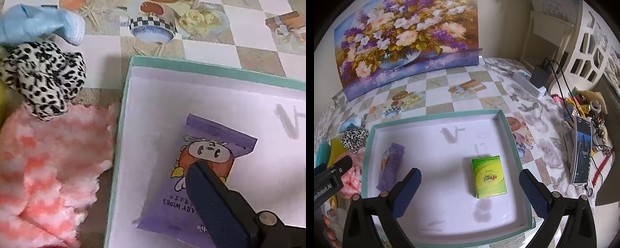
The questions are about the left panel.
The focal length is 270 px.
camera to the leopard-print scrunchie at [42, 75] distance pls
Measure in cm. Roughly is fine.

16 cm

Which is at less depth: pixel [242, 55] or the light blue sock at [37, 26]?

the light blue sock at [37, 26]

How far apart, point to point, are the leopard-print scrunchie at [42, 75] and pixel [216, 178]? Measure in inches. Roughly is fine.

5 in

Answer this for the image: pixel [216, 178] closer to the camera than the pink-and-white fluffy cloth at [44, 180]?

yes

